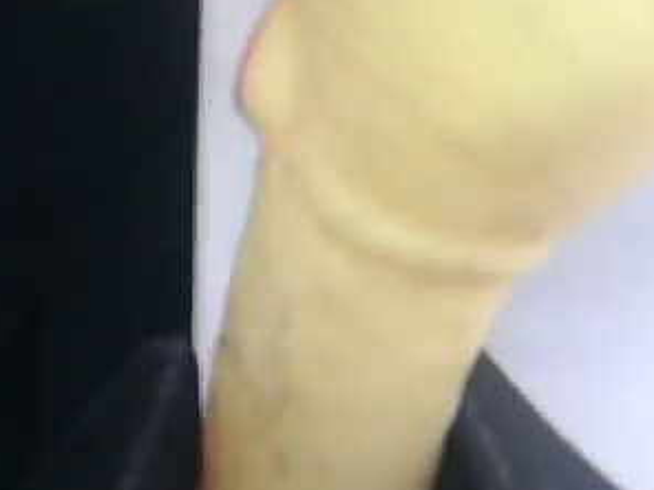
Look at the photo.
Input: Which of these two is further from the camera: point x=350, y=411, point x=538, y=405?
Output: point x=538, y=405
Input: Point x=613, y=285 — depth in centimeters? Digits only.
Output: 16.8
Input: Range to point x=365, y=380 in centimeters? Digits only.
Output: 9.2
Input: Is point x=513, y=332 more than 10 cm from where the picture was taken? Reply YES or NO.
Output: YES
